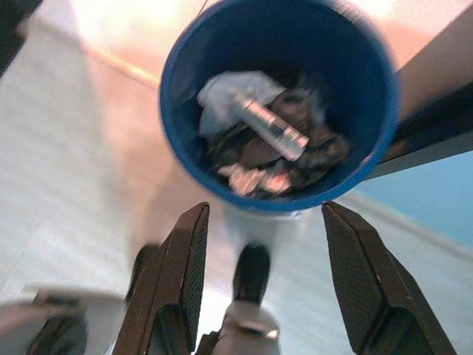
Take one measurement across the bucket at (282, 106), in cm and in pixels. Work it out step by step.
Actual size ≈ 28.4 cm
Opposite edges: (160, 106), (396, 106)
Size in pixels = 396 − 160 = 236 px
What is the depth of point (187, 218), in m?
0.098
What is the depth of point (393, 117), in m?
0.351
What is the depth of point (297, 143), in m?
0.424
